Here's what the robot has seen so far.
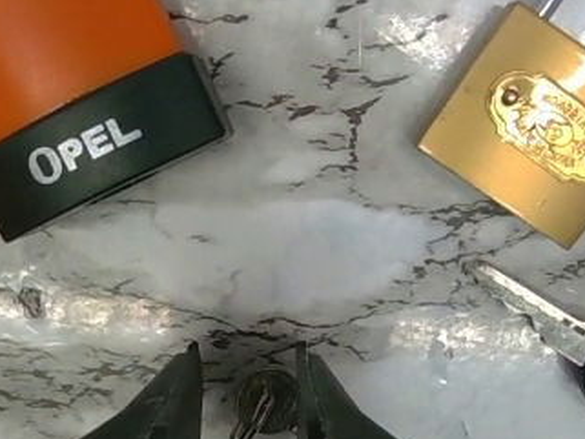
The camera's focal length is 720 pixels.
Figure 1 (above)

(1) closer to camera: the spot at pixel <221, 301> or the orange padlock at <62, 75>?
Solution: The orange padlock at <62, 75> is nearer the lens.
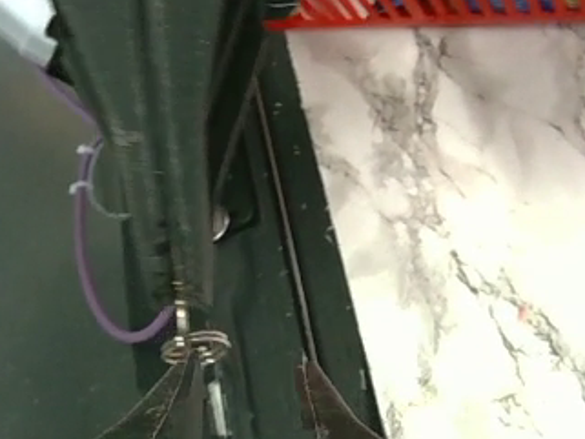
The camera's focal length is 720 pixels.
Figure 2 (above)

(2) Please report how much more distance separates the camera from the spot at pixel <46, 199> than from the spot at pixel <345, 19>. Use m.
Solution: Around 0.094 m deeper.
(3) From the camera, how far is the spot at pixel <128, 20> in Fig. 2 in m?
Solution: Close to 0.130 m.
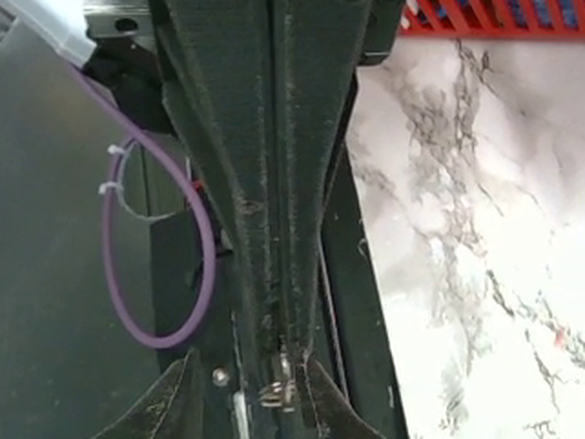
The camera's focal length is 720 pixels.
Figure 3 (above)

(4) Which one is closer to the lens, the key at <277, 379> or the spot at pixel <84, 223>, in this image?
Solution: The key at <277, 379>.
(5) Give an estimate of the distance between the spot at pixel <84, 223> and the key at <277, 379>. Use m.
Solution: Around 0.448 m, point to point.
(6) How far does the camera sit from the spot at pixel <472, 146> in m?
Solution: 0.447 m from the camera.
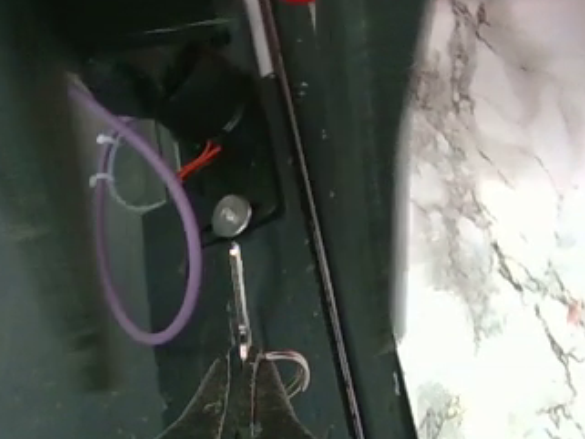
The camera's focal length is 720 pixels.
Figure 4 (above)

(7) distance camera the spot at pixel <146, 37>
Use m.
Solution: Somewhere near 0.162 m.
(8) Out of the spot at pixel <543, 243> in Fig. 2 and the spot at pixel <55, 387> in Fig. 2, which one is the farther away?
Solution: The spot at pixel <55, 387> in Fig. 2, I'd say.
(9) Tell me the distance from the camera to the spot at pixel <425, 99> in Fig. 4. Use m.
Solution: Depth: 0.432 m.
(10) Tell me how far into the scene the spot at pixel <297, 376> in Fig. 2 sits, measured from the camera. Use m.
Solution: About 0.429 m.
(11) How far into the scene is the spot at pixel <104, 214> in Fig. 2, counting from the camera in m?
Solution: That's 0.554 m.
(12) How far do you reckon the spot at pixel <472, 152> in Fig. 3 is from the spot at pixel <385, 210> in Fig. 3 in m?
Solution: Straight line: 0.064 m.
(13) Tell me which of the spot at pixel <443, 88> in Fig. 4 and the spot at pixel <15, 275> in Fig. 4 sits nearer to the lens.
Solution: The spot at pixel <443, 88> in Fig. 4 sits closer.
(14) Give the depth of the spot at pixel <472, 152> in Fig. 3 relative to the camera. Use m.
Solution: Maybe 0.445 m.
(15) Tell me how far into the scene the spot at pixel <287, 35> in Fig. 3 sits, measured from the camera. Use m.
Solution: It's 0.133 m away.
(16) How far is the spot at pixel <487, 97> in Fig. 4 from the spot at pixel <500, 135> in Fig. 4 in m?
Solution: They're about 0.026 m apart.
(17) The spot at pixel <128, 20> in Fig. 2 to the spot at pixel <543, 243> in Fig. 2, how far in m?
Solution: 0.318 m
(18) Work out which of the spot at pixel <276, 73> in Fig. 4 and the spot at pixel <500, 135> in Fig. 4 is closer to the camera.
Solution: The spot at pixel <500, 135> in Fig. 4 is closest.
